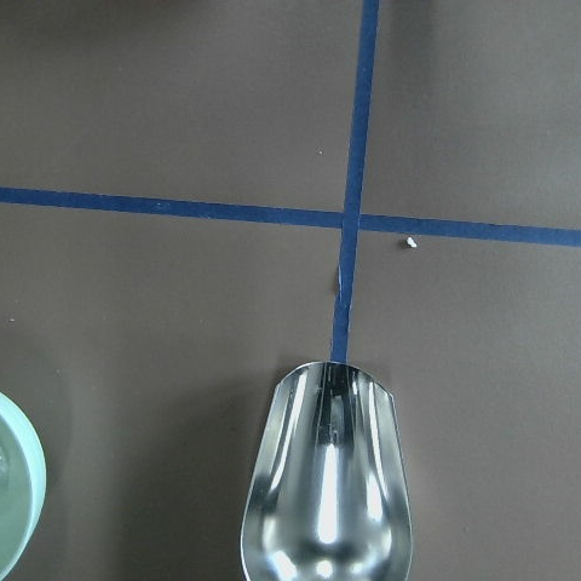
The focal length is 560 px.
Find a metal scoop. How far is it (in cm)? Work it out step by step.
Pixel: (327, 511)
Endpoints: (254, 471), (403, 471)
Apparent size = 403 − 254 = 149 px
True size ≈ 9.1 cm
Distance from the camera = focal length × true size ÷ apparent size = 560 × 9.1 ÷ 149 = 34.2 cm
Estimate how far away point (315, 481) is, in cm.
33.7
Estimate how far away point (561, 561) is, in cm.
34.7
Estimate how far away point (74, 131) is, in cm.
36.7
